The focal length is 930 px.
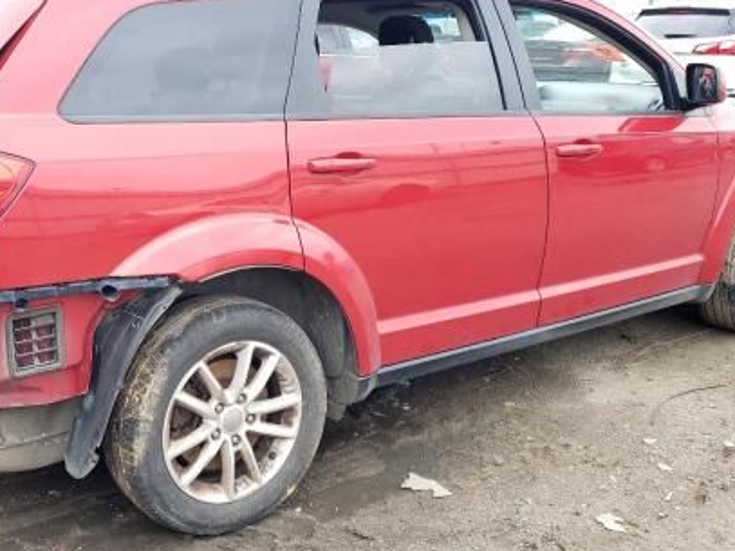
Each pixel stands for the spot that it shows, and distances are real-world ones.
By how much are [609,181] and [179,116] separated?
1.92 m

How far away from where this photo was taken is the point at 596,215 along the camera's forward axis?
3.90m

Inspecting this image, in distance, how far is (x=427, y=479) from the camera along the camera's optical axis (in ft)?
11.3

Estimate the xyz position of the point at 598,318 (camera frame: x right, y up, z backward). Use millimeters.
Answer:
(988, -182, -4113)

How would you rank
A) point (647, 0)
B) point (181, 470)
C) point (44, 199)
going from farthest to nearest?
1. point (647, 0)
2. point (181, 470)
3. point (44, 199)

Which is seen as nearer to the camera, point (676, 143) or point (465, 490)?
point (465, 490)

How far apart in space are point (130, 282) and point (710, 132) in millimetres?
2928

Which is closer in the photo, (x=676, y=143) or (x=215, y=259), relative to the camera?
(x=215, y=259)

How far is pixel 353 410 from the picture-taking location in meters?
3.99

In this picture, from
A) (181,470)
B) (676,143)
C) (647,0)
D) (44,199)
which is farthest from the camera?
(647,0)

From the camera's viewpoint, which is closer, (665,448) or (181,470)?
(181,470)

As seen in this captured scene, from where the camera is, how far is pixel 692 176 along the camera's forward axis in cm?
430

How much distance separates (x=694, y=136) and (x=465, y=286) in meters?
1.50

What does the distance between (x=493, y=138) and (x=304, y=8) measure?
88cm

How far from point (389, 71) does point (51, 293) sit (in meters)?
1.48

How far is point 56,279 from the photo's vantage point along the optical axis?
2.53 metres

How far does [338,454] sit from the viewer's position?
11.8ft

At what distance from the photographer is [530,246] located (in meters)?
3.68

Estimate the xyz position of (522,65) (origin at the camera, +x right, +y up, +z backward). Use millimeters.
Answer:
(610, 825, -3682)

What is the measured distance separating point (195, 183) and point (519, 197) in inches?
53.8

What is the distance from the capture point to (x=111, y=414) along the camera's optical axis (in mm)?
2765

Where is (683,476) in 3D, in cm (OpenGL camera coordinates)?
(114, -72, -354)

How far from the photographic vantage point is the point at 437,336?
351 centimetres
